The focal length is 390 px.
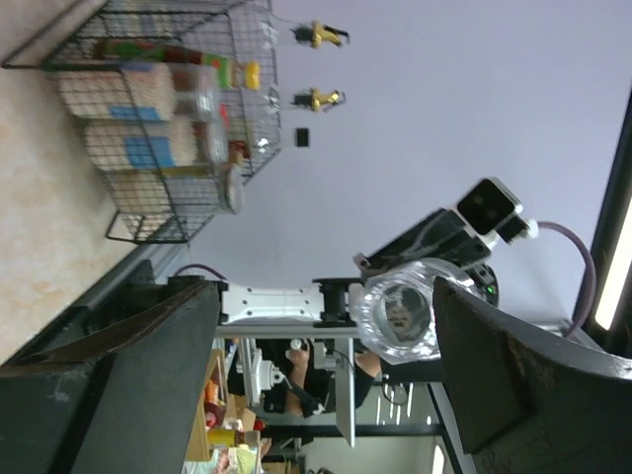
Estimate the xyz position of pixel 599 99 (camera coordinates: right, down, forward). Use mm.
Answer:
(551, -273, 754)

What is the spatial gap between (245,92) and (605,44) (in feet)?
2.24

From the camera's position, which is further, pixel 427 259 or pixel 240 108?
pixel 240 108

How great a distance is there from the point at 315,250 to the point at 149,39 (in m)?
0.56

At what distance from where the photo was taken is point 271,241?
2.923 ft

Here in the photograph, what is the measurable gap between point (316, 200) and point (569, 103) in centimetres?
54.4

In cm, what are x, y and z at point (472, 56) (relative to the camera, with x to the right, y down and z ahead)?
(29.0, -34.6, 73.2)

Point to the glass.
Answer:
(400, 314)

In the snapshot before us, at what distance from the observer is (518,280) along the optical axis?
90.5 centimetres

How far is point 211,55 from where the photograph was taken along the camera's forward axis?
0.46 metres

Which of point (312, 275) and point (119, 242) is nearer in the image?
point (119, 242)

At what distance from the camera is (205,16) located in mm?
471

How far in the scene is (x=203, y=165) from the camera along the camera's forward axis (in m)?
0.51

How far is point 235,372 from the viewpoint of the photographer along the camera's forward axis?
1498 mm

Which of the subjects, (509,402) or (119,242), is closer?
(509,402)

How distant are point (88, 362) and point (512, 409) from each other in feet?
0.28

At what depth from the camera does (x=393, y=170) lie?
820 mm

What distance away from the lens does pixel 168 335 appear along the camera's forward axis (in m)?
0.10
